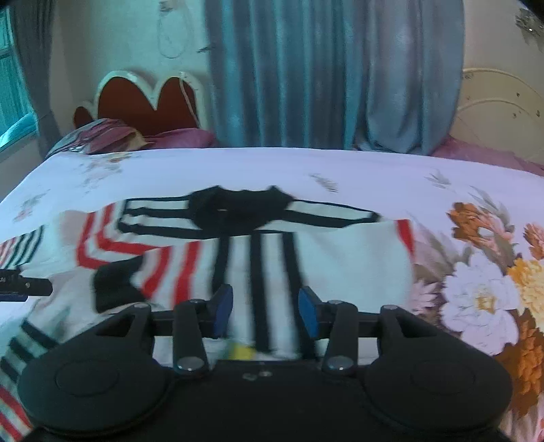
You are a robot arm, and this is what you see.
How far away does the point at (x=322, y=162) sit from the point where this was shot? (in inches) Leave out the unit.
17.5
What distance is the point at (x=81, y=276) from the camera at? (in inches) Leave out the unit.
10.1
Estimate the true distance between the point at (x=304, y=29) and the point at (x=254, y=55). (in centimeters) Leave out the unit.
32.3
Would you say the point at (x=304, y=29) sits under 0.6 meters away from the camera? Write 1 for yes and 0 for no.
0
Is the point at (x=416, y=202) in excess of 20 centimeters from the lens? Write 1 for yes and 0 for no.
1
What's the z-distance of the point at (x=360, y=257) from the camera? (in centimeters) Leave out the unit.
24.7
